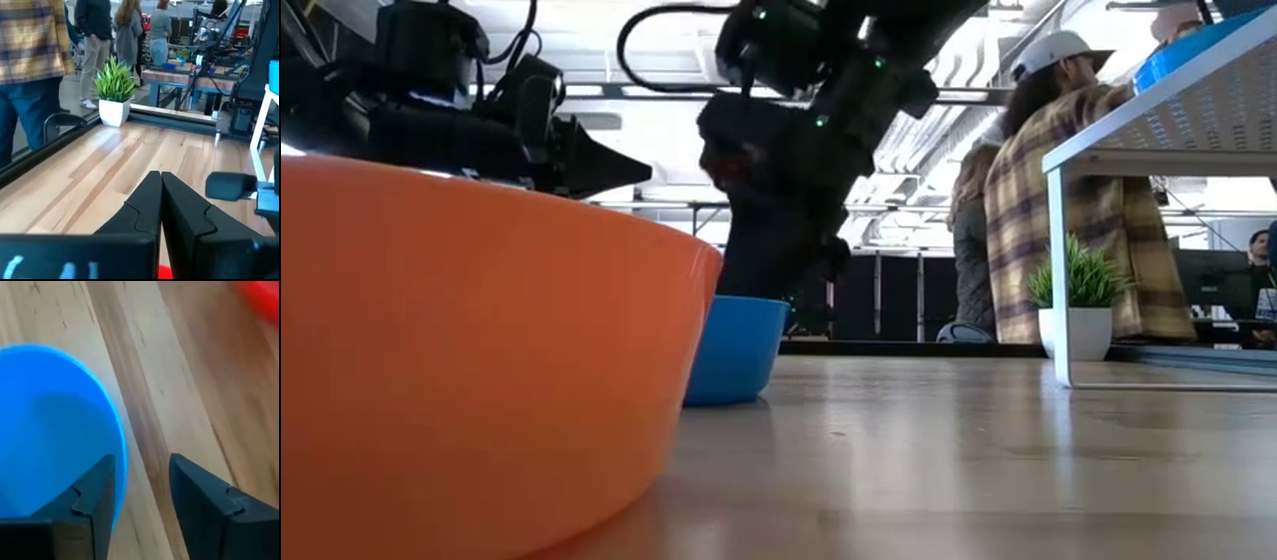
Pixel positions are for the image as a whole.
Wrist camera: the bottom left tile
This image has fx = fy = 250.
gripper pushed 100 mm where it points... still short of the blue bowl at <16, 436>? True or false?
False.

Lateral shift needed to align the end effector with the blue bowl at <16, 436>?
Left 83 mm.

